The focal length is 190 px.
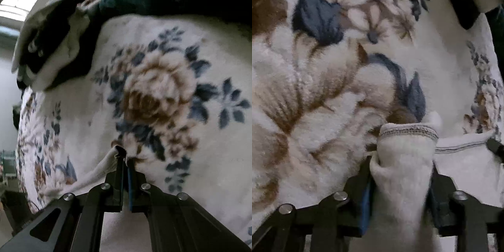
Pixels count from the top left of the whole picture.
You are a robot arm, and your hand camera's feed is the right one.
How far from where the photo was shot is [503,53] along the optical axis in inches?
13.70

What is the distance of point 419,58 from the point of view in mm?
180

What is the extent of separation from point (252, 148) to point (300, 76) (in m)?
0.053

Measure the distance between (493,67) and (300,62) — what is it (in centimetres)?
37.9

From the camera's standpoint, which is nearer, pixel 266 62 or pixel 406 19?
pixel 266 62

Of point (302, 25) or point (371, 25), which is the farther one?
point (371, 25)

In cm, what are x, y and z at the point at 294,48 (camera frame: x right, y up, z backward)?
(-5.5, 4.8, -10.2)

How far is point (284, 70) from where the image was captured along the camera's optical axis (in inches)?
3.92

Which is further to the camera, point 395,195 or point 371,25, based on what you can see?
point 371,25

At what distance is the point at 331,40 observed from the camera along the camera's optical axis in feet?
0.387

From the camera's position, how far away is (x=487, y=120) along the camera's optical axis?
29.5cm

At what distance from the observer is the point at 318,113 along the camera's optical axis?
11.6 cm

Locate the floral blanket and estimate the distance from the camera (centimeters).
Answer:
(282, 76), 9.9 centimeters

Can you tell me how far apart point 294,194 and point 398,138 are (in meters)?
0.077

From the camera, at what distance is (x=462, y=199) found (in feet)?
0.245

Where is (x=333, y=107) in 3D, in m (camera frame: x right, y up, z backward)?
(-0.031, 0.012, -0.122)

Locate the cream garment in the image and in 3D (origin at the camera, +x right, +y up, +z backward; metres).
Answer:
[405,178], at (0.014, -0.028, -0.092)

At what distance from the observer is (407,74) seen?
168 millimetres

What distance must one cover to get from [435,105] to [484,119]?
151mm
